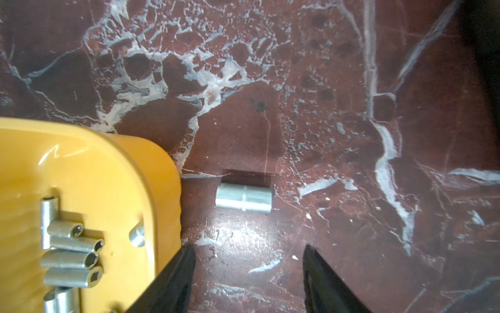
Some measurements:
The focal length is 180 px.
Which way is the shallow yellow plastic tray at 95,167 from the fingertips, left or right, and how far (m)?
Left: 0.143 m
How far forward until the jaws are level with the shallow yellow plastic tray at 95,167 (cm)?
7.9 cm
